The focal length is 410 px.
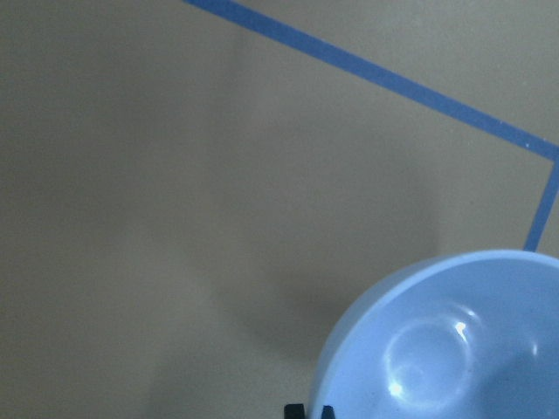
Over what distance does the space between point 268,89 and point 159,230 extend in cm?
9.4

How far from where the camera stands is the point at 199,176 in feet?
0.70

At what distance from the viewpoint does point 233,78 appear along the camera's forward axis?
210 millimetres

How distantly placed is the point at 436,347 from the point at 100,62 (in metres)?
0.22

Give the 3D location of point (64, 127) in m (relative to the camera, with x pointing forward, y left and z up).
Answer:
(0.197, 0.105, 0.041)

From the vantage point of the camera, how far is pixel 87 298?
210 millimetres

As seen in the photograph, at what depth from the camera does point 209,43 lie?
20.6cm

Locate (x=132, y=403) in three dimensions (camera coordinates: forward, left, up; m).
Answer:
(0.220, 0.080, -0.105)

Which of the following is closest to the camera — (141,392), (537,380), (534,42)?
(537,380)

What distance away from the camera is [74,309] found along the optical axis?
0.21m

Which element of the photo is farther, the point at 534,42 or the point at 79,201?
the point at 534,42

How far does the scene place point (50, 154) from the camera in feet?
0.65

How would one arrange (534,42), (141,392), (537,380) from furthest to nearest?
(534,42)
(141,392)
(537,380)

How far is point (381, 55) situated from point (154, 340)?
7.88 inches

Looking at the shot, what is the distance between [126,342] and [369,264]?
14.2 centimetres

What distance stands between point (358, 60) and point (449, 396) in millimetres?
182

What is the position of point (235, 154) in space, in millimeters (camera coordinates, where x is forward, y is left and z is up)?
(215, 23, 30)

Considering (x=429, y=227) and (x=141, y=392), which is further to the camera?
(x=429, y=227)

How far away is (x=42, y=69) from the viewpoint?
0.631 feet

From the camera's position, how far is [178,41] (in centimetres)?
20.3

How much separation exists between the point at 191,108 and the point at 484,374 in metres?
0.20

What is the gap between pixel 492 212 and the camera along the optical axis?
252 millimetres

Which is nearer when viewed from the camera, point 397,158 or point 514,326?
point 514,326
